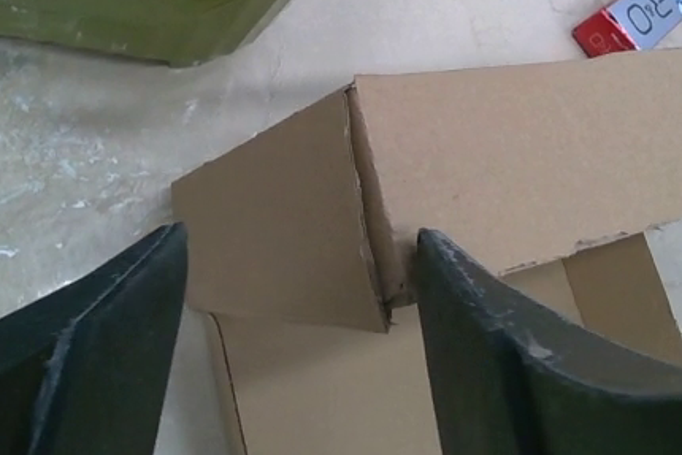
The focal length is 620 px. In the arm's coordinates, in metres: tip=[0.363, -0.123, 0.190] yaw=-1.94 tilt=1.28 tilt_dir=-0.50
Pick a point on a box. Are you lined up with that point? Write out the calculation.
Box: pixel (543, 164)
Going straight down, the gripper lands at: (164, 322)
Gap right in the picture ≈ 0.075 m
Gap up in the picture ≈ 0.028 m
Picture right, in the arm's axes = (cos(yaw), sin(yaw)) = (cos(-1.94), sin(-1.94)) = (-0.361, -0.933)
Picture up, in the arm's axes = (-sin(yaw), cos(yaw)) = (0.933, -0.361)
Move = gap right * picture right + gap up * picture up = 0.075 * (-0.361, -0.933) + 0.028 * (0.933, -0.361) = (-0.001, -0.080) m
Target = tip + move = (0.363, -0.123) + (-0.001, -0.080) = (0.362, -0.203) m
Length of the move = sqrt((-0.001)^2 + (-0.080)^2) = 0.080 m
Lined up (within 0.02 m)? 0.080 >= 0.02, so no
